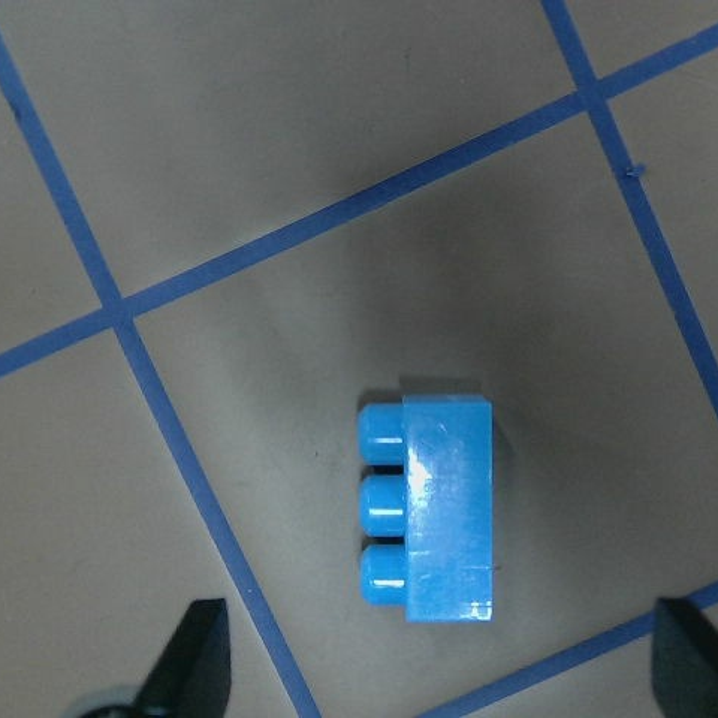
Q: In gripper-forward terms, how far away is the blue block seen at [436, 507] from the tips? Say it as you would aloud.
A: thirteen centimetres
